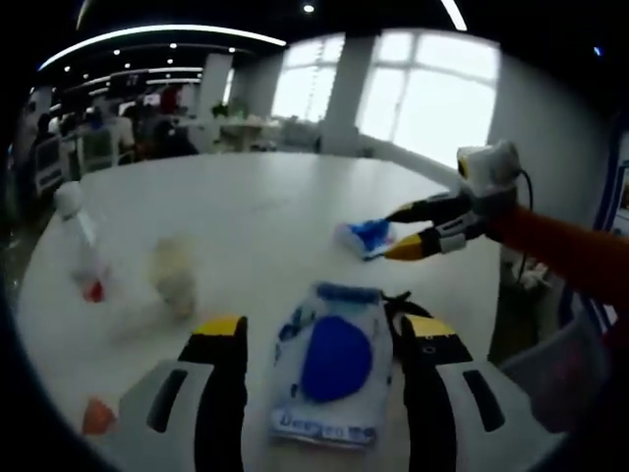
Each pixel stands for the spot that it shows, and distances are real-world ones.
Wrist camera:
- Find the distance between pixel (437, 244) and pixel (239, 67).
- about 6.82 metres
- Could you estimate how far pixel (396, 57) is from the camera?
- about 1.94 metres
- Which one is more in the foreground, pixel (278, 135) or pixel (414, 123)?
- pixel (414, 123)
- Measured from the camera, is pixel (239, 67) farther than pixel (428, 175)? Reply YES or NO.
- YES
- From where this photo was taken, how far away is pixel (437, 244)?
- about 0.20 metres
